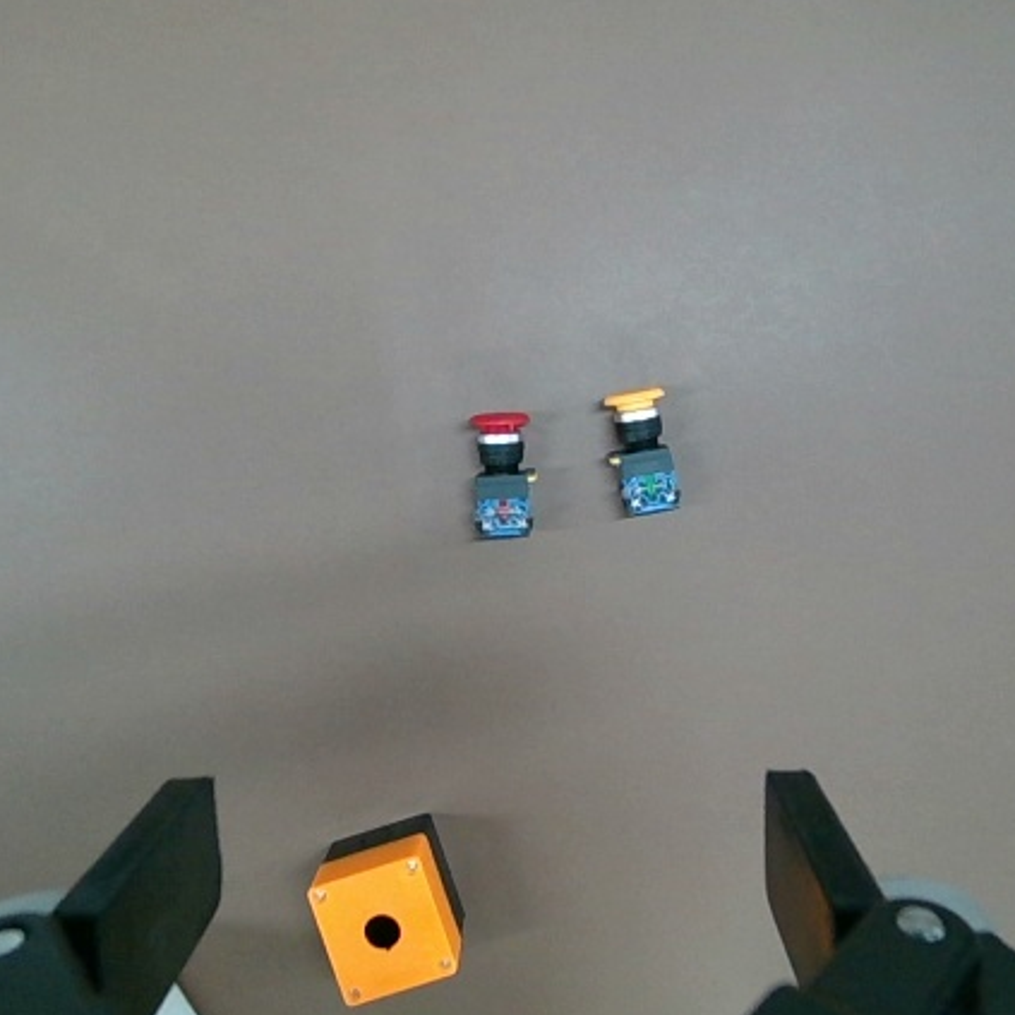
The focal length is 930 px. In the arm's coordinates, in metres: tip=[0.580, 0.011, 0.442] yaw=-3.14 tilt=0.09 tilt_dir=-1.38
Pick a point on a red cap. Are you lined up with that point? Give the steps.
Red cap: pixel (490, 423)
Where the gripper would land: (542, 525)
Gap right in the picture ≈ -0.031 m
Gap up in the picture ≈ 0.067 m
Picture right, in the arm's axes = (cos(yaw), sin(yaw)) = (cos(-3.14), sin(-3.14)) = (-1.000, -0.002)
Picture up, in the arm's axes = (-sin(yaw), cos(yaw)) = (0.002, -1.000)
Move = gap right * picture right + gap up * picture up = -0.031 * (-1.000, -0.002) + 0.067 * (0.002, -1.000) = (0.031, -0.067) m
Goal = tip + move = (0.580, 0.011) + (0.031, -0.067) = (0.611, -0.056) m
Distance to move = sqrt(0.031^2 + (-0.067)^2) = 0.074 m
Lined up (within 0.02 m)? 0.074 >= 0.02, so no
